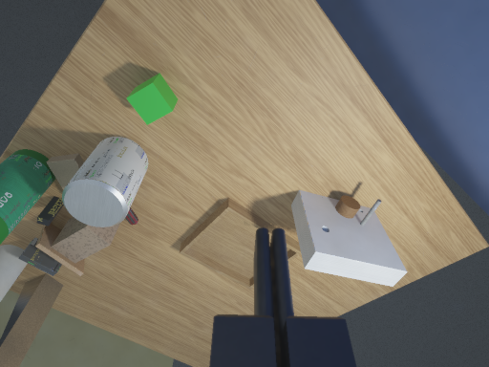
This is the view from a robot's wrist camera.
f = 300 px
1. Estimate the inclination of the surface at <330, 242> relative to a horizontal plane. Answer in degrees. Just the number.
90
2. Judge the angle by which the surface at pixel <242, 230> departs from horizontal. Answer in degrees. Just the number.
0
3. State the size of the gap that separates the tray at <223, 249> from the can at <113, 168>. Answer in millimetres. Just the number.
127
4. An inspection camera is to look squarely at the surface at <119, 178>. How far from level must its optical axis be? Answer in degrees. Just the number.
0
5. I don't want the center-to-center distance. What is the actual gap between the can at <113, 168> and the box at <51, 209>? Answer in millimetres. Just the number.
97
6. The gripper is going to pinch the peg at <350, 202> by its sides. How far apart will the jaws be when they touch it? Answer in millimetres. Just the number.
32
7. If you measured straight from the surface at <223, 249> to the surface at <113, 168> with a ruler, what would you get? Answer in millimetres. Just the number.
263
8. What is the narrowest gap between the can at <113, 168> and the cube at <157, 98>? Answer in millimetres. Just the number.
53
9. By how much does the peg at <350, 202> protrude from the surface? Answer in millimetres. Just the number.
19
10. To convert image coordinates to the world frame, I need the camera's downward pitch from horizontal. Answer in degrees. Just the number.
54
